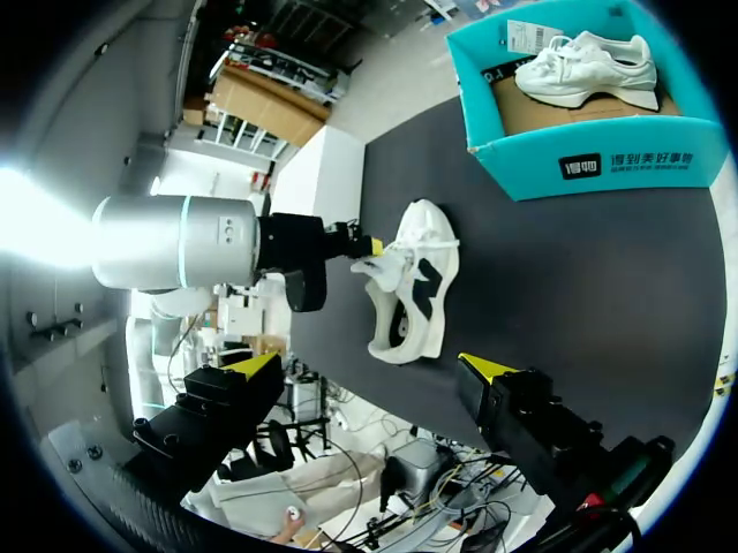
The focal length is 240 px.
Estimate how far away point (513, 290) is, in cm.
31.7
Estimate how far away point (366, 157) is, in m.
0.66
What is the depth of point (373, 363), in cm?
52.8
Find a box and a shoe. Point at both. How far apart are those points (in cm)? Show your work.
Box: at (236, 97), depth ~ 232.1 cm
Shoe: at (423, 252), depth ~ 38.6 cm
Gap in the image plane ~ 300.1 cm
Depth gap = 232.1 - 38.6 = 193.5 cm
Distance = sqrt(gap in the image plane**2 + depth gap**2) = sqrt(300.1**2 + 193.5**2) = 357.1 cm
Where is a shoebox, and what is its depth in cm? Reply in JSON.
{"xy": [542, 150], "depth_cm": 18.8}
